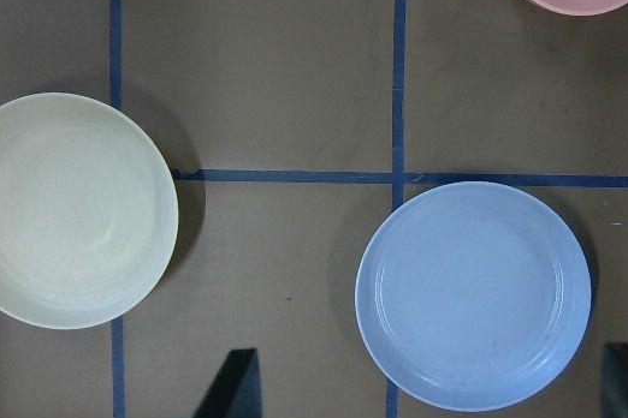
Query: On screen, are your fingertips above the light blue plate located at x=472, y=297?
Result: No.
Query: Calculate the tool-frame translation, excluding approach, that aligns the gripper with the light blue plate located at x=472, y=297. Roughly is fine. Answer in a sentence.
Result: Shift 0.06 m right and 0.10 m down.
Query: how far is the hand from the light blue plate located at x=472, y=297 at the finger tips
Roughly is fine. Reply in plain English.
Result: Distance from the fingertips to the light blue plate: 0.35 m.
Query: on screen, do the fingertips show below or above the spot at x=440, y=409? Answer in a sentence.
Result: The fingertips appear above the spot at x=440, y=409 in the shot.
